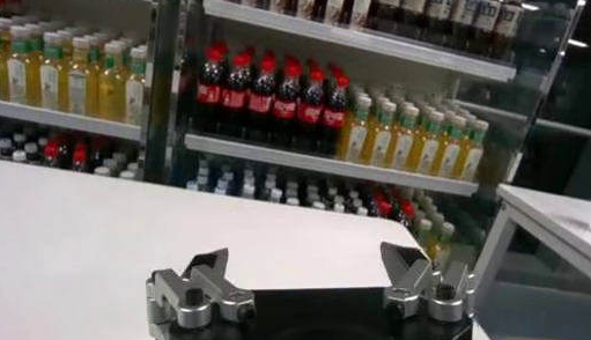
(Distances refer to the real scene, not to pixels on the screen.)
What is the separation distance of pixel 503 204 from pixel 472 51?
43.8 cm

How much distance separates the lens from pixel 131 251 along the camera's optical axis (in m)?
0.42

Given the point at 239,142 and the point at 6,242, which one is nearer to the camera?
the point at 6,242

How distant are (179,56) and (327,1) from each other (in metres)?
0.41

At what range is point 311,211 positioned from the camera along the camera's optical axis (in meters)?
0.61

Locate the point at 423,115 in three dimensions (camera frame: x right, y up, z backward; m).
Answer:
(0.373, 0.160, -1.112)

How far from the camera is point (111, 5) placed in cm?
121.5

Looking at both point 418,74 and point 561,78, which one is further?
point 561,78

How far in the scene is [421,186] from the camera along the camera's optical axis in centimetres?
114.0

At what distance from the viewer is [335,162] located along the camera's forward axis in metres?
1.10

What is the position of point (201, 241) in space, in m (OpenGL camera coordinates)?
(-0.113, -0.086, -0.464)

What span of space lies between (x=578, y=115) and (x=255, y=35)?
5.578 feet

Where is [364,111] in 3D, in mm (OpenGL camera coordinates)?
(196, 165, -1085)

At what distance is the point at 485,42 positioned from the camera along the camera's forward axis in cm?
107.9

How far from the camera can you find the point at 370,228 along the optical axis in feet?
1.96

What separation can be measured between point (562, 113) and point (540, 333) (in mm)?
1064

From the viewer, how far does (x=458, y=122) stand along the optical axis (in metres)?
1.12

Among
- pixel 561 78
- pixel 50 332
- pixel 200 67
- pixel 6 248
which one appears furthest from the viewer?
pixel 561 78

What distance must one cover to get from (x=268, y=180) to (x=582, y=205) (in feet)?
2.87

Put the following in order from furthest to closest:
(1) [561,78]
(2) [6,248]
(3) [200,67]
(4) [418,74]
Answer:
(1) [561,78]
(4) [418,74]
(3) [200,67]
(2) [6,248]

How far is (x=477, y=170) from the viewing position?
1.17m

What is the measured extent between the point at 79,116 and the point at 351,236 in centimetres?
82.1

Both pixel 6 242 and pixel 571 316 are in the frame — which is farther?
pixel 571 316
